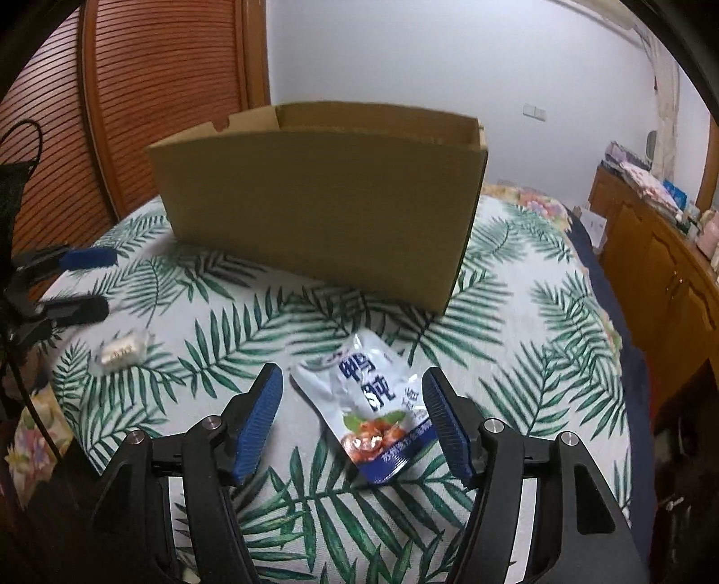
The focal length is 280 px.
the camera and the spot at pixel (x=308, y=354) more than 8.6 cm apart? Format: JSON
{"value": true}
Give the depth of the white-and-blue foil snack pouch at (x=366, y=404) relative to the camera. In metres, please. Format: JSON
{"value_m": 0.133}
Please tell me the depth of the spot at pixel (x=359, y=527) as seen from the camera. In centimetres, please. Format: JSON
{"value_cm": 9.9}
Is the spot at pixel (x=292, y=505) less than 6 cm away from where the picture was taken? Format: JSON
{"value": false}
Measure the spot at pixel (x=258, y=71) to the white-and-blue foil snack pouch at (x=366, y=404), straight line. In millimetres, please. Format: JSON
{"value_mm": 2205}
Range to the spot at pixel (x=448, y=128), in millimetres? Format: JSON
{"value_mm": 288}
